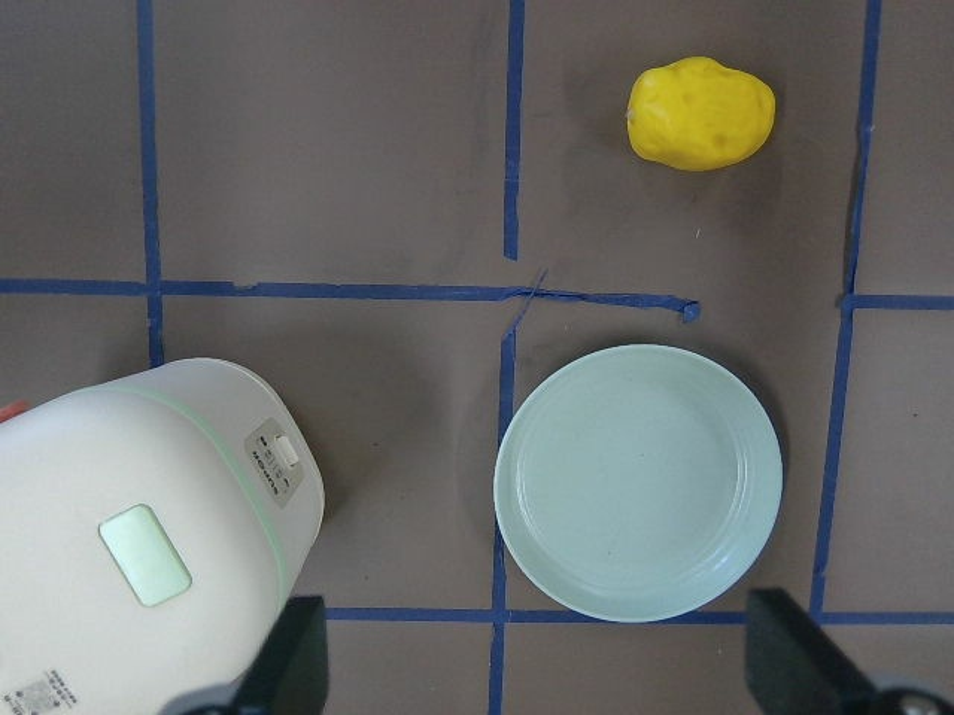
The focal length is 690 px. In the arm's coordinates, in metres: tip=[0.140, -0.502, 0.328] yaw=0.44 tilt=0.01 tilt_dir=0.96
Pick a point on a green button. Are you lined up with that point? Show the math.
Green button: at (140, 547)
Where the gripper would land: (494, 398)
Gap right in the image ≈ -0.165 m
Gap up in the image ≈ -0.037 m
Image right, in the arm's axes = (cos(yaw), sin(yaw)) = (cos(0.44), sin(0.44)) = (0.905, 0.426)
Image up, in the arm's axes = (-sin(yaw), cos(yaw)) = (-0.426, 0.905)
Move = gap right · image right + gap up · image up = -0.165 · (0.905, 0.426) + (-0.037) · (-0.426, 0.905) = (-0.134, -0.104) m
Target = tip + move = (0.140, -0.502) + (-0.134, -0.104) = (0.006, -0.606) m
Length of the move = √((-0.134)² + (-0.104)²) = 0.170 m
Lined up (within 0.02 m)? 0.170 ≥ 0.02, so no
